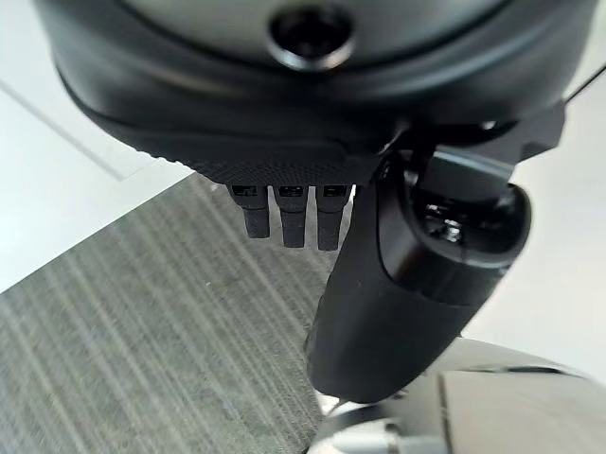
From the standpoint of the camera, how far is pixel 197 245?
0.614 meters

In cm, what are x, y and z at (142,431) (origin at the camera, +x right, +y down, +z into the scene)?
(-32.7, 37.0, 53.8)

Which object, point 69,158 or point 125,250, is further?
point 125,250

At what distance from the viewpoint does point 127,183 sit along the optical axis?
21.64 inches

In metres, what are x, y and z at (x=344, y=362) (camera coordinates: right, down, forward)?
(0.009, 0.041, 0.093)

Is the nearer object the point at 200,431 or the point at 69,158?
the point at 69,158

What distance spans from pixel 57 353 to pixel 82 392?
9.1 centimetres

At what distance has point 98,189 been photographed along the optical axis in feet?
1.701

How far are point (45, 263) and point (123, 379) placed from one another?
0.287 metres

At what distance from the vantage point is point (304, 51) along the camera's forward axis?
1.83 inches

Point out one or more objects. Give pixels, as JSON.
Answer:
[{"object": "grey floor", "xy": [142, 358]}]

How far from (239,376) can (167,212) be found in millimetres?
376

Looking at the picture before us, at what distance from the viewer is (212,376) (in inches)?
22.33

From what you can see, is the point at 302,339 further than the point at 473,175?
Yes

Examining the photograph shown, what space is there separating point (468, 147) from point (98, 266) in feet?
2.372

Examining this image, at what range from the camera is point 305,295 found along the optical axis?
1.990ft

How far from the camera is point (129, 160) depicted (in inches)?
19.93

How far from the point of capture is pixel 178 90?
48 millimetres
